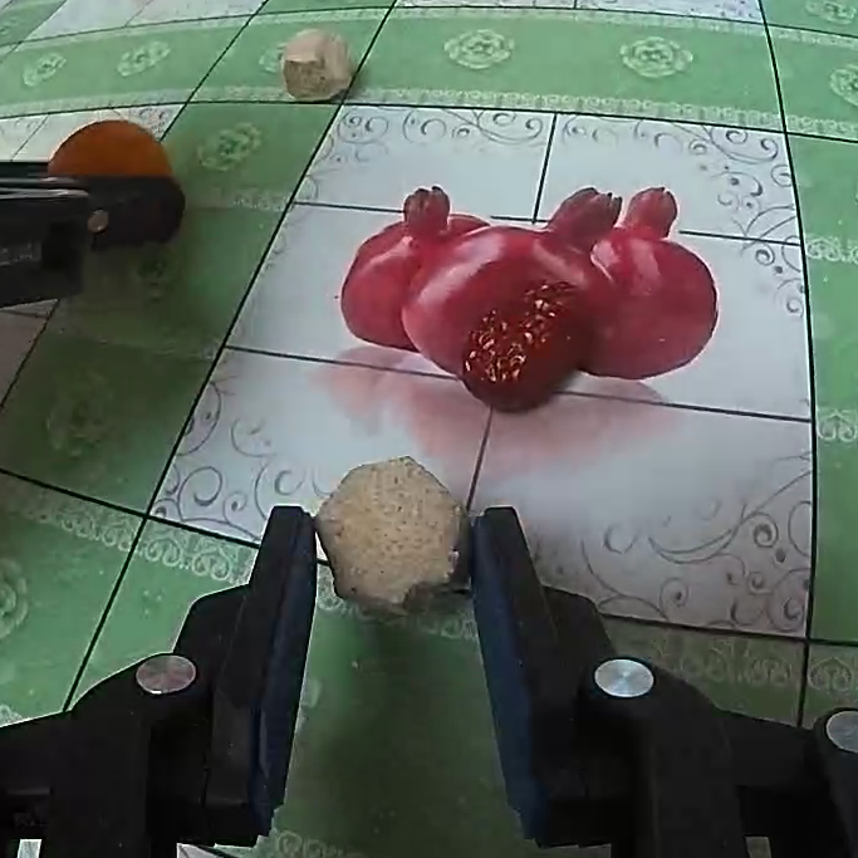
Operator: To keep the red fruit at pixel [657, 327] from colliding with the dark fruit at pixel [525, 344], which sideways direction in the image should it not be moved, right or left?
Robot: Left.
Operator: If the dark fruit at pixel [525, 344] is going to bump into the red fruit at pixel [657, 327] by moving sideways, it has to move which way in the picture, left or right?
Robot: Right.
